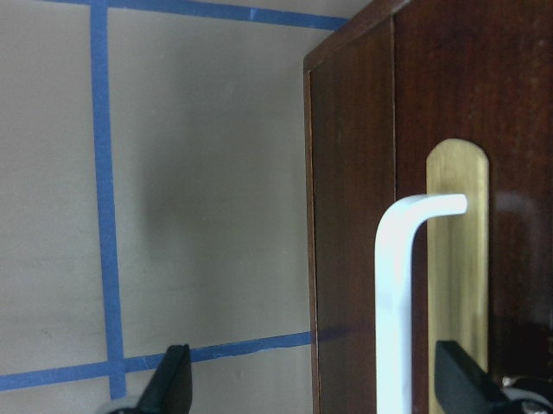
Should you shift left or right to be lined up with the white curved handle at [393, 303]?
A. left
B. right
B
